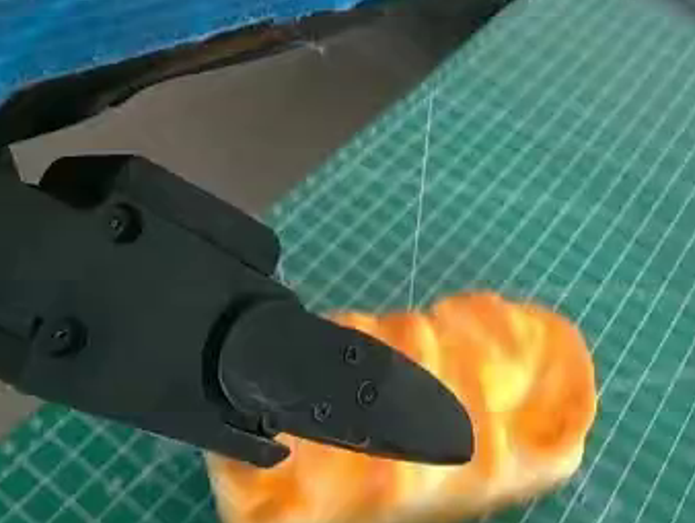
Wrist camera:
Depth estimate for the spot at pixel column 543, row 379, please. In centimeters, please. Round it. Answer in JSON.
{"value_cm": 23}

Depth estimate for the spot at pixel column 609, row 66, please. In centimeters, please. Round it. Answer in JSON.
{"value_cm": 38}

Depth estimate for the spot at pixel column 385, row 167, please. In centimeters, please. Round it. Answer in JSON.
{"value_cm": 33}

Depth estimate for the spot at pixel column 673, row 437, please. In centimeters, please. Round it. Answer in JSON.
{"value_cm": 26}

